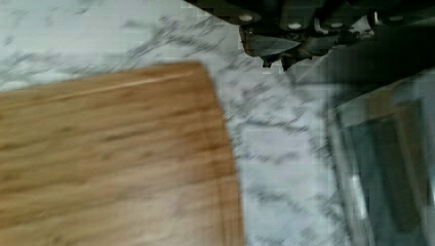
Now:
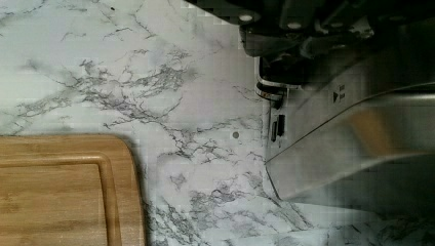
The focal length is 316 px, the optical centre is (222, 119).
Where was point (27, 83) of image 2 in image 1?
[128, 37]
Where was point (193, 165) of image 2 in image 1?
[240, 73]
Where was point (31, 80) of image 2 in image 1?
[130, 35]
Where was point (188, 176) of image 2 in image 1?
[238, 80]
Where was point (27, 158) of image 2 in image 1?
[147, 80]
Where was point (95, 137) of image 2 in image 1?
[182, 63]
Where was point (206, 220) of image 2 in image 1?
[253, 103]
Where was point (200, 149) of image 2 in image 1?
[242, 63]
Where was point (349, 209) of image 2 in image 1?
[336, 86]
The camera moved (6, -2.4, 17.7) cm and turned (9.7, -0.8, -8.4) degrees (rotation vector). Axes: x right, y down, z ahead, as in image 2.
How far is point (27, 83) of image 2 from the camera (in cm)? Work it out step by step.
In image 1: (128, 37)
Lens distortion: small
With the camera's turn undone = (128, 37) rotated by (-9.7, 0.8, 8.4) degrees = (144, 80)
Shift in x = 144 - 27 = 117 px
Pixels from centre = 144 - 222 = -78 px
Depth = (focal length * move right - pixels from centre * move ahead) / shift = (316 * 6 - (-78) * 17.7) / 117 = (1896 - (-1380.6)) / 117 = 3276.6 / 117 = 28.0 cm
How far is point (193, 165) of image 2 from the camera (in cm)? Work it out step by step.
In image 1: (240, 73)
Lens distortion: small
With the camera's turn undone = (240, 73) rotated by (-9.7, 0.8, 8.4) degrees = (247, 130)
Shift in x = 247 - 193 = 54 px
Pixels from centre = 247 - 222 = 25 px
Depth = (focal length * move right - pixels from centre * move ahead) / shift = (316 * 6 - 25 * 17.7) / 54 = (1896 - 442.5) / 54 = 1453.5 / 54 = 26.9 cm
